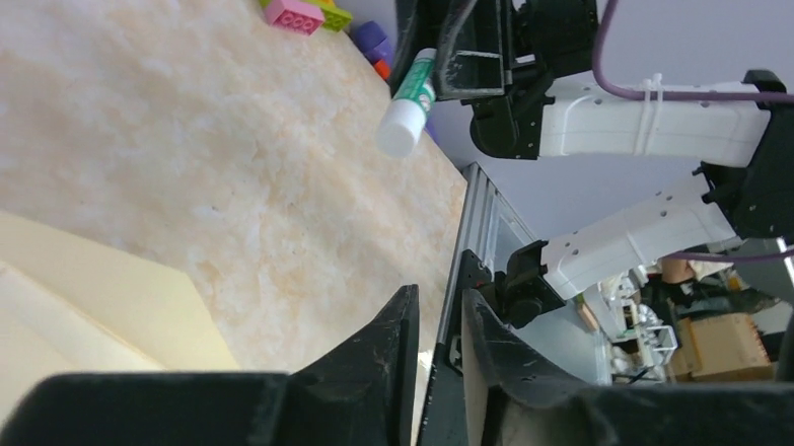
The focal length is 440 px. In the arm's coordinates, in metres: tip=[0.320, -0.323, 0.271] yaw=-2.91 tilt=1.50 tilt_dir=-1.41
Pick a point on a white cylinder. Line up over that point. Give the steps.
White cylinder: pixel (404, 121)
Going straight down, the gripper lands at: (153, 415)
Offset right in the picture ≈ -0.012 m, ignoring height (the point only appears right of the landing spot because of the viewpoint)
Offset up in the picture ≈ 0.089 m
Picture right, in the arm's axes = (cos(yaw), sin(yaw)) = (cos(-2.91), sin(-2.91)) = (-0.973, -0.230)
Picture up, in the arm's axes = (-sin(yaw), cos(yaw)) = (0.230, -0.973)
Move = offset right × picture right + offset up × picture up = -0.012 × (-0.973, -0.230) + 0.089 × (0.230, -0.973) = (0.032, -0.084) m
New position = tip + move = (0.320, -0.323) + (0.032, -0.084) = (0.352, -0.407) m
Distance to move = √(0.032² + (-0.084)²) = 0.090 m
Lined up to begin with (within 0.02 m)? 0.090 ≥ 0.02, so no
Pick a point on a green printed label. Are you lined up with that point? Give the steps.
Green printed label: pixel (416, 91)
Going straight down, the gripper lands at: (153, 415)
Offset right in the picture ≈ -0.007 m, ignoring height (the point only appears right of the landing spot because of the viewpoint)
Offset up in the picture ≈ 0.115 m
Picture right, in the arm's axes = (cos(yaw), sin(yaw)) = (cos(-2.91), sin(-2.91)) = (-0.973, -0.230)
Picture up, in the arm's axes = (-sin(yaw), cos(yaw)) = (0.230, -0.973)
Move = offset right × picture right + offset up × picture up = -0.007 × (-0.973, -0.230) + 0.115 × (0.230, -0.973) = (0.033, -0.110) m
New position = tip + move = (0.320, -0.323) + (0.033, -0.110) = (0.353, -0.433) m
Distance to move = √(0.033² + (-0.110)²) = 0.115 m
Lined up (within 0.02 m)? 0.115 ≥ 0.02, so no
